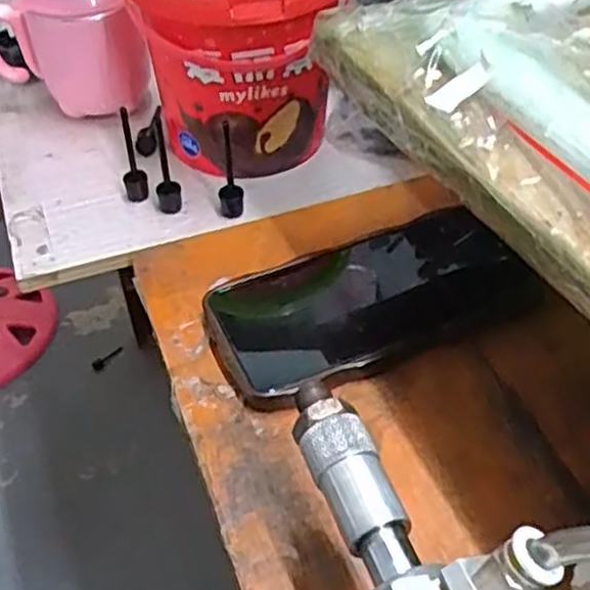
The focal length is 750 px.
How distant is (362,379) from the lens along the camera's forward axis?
0.358 meters

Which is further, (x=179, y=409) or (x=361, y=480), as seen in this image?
(x=179, y=409)

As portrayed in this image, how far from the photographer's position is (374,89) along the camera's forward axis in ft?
1.000

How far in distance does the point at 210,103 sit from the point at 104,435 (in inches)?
34.30

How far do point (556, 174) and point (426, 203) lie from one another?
19.9 cm

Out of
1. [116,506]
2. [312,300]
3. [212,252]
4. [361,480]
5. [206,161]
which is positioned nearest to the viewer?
[361,480]

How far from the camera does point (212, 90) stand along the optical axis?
16.98 inches

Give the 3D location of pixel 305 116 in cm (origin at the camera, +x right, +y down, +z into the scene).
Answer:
(0.6, -11.0, 45.8)

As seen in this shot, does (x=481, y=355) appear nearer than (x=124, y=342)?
Yes

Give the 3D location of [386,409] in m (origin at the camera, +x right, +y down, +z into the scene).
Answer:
(0.042, 0.052, 0.348)

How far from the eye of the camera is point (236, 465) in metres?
0.332

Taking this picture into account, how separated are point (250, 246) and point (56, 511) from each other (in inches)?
34.25

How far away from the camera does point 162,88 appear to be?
47.3cm

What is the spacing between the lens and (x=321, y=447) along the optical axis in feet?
0.829

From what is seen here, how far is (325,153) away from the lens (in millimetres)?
502

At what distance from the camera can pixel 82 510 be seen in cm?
115.2

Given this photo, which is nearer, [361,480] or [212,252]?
[361,480]

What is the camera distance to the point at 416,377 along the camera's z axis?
359 mm

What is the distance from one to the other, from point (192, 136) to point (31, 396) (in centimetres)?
90.0

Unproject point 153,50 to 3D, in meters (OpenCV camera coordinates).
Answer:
(-0.085, -0.147, 0.441)

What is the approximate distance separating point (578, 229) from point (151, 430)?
3.418ft

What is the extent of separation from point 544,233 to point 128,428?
1.057m

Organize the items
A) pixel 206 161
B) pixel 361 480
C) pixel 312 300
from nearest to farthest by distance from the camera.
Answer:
pixel 361 480, pixel 206 161, pixel 312 300
